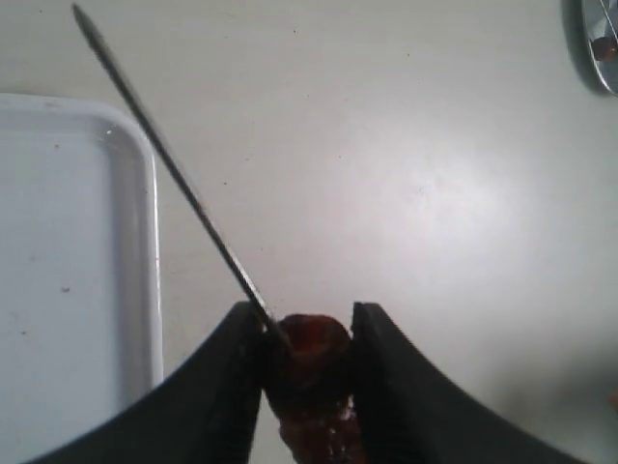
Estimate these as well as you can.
Measured in 3D, the distance from the spot at x=222, y=361 to the spot at x=171, y=19 is 21.8 centimetres.
Measured from the camera, the spot at x=290, y=291 is 30.9 centimetres away.
Of the spot at x=17, y=202 and the spot at x=571, y=101, the more distant from the viewpoint is the spot at x=571, y=101.
The spot at x=383, y=331 appears at a camera distance of 10.0 centimetres.
The picture puts the spot at x=222, y=361 at a depth of 8.7 centimetres.
